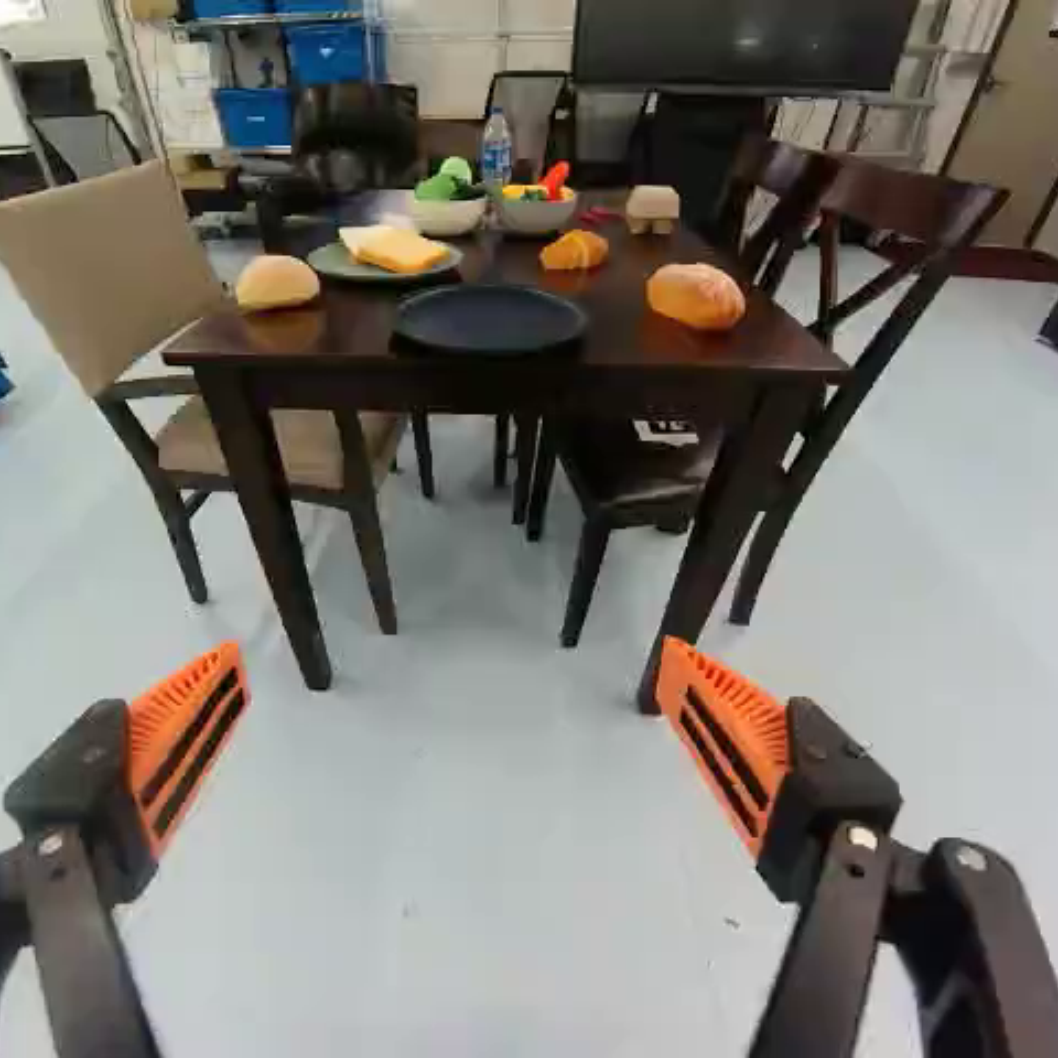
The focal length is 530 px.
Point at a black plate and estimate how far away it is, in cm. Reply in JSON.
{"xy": [463, 320], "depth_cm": 64.0}
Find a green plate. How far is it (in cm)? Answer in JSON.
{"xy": [331, 258], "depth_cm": 80.7}
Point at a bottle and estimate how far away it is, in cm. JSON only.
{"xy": [499, 155], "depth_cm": 97.1}
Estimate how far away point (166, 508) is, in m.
1.019
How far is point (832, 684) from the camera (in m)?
1.038
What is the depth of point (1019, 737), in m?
0.946
